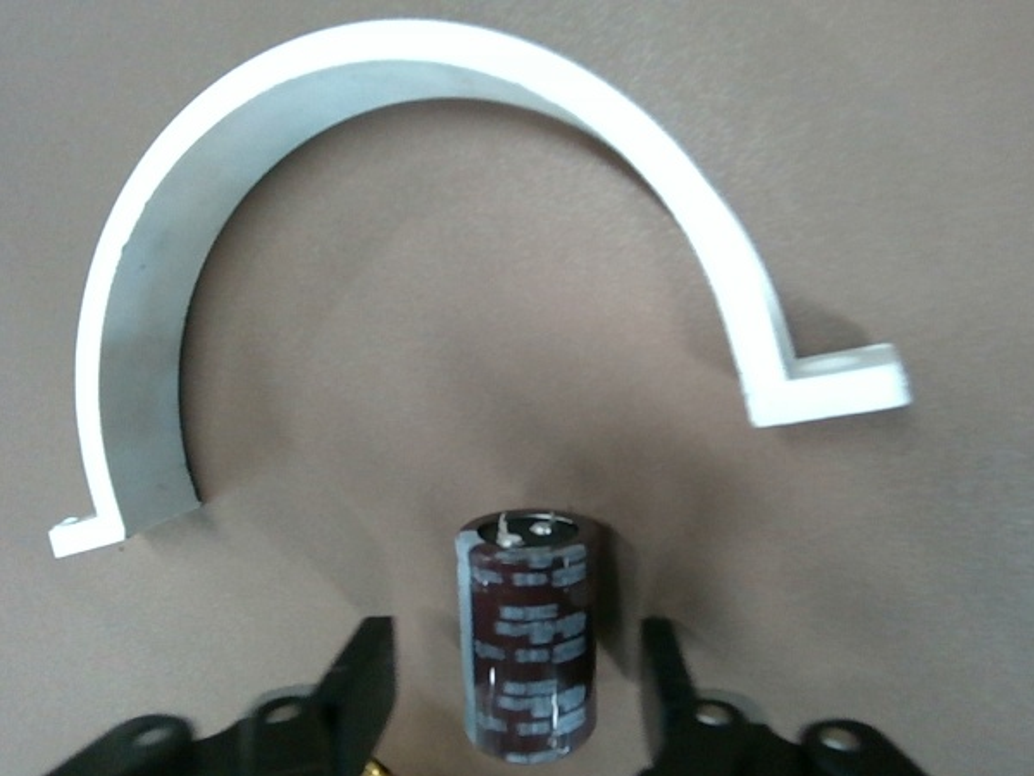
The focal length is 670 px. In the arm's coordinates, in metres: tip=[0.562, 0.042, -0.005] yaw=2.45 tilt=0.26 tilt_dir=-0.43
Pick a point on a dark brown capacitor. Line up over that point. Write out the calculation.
Dark brown capacitor: pixel (529, 630)
Where the gripper would land: (515, 673)
Error right in the picture ≈ 0.012 m
Error up in the picture ≈ 0.025 m
Picture right, in the arm's axes = (cos(yaw), sin(yaw)) = (cos(2.45), sin(2.45)) = (-0.770, 0.638)
Picture up, in the arm's axes = (-sin(yaw), cos(yaw)) = (-0.638, -0.770)
Move = error right * picture right + error up * picture up = 0.012 * (-0.770, 0.638) + 0.025 * (-0.638, -0.770) = (-0.025, -0.012) m
Goal = tip + move = (0.562, 0.042) + (-0.025, -0.012) = (0.537, 0.030) m
Distance to move = sqrt((-0.025)^2 + (-0.012)^2) = 0.028 m
Lined up to begin with (within 0.02 m)? 0.028 >= 0.02, so no
